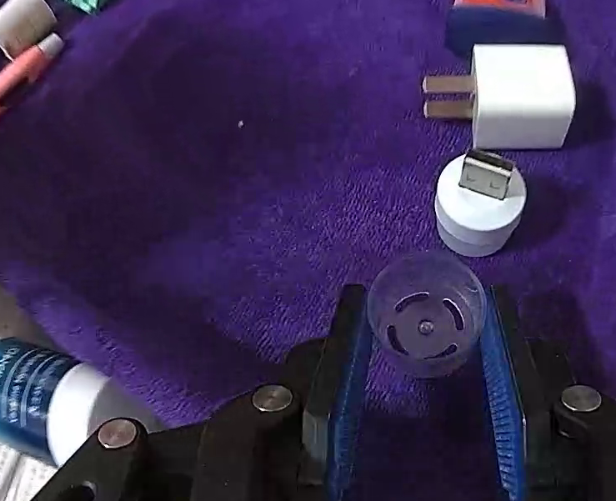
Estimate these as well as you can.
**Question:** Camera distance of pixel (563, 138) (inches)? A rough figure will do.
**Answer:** Maybe 5 in.

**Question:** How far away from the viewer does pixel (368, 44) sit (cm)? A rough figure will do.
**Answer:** That's 18 cm.

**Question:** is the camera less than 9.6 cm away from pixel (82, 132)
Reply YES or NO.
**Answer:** NO

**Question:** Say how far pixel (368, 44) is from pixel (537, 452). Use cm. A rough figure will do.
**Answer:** Around 15 cm, point to point.

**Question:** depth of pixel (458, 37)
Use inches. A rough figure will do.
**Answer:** Looks like 6 in.

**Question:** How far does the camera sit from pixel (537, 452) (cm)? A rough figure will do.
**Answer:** The camera is 7 cm from pixel (537, 452).

